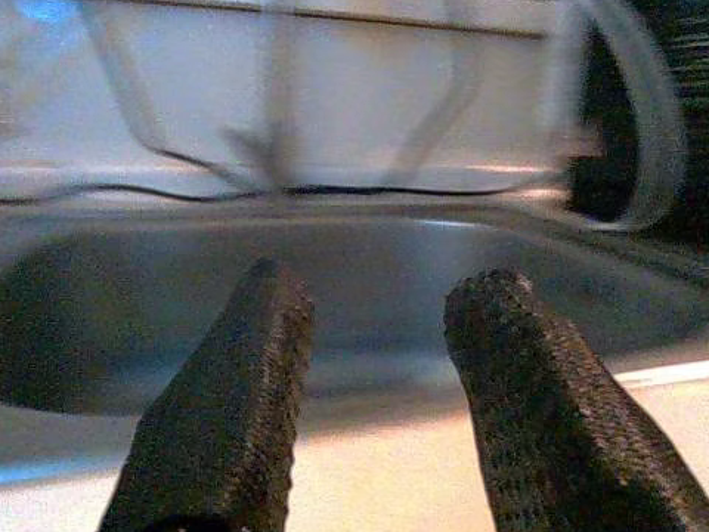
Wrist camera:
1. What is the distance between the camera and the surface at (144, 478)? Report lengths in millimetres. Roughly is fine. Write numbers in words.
Sixty-one millimetres.
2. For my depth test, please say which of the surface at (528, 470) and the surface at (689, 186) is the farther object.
The surface at (689, 186).
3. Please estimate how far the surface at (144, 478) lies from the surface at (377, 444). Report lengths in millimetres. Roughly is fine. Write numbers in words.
One hundred forty-nine millimetres.
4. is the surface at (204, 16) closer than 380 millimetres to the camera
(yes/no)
No.
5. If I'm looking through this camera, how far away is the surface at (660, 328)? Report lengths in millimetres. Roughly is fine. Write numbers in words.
Four hundred forty-five millimetres.
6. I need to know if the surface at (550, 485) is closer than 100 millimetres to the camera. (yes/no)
Yes.
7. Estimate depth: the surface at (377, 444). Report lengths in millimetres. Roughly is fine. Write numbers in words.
Two hundred two millimetres.
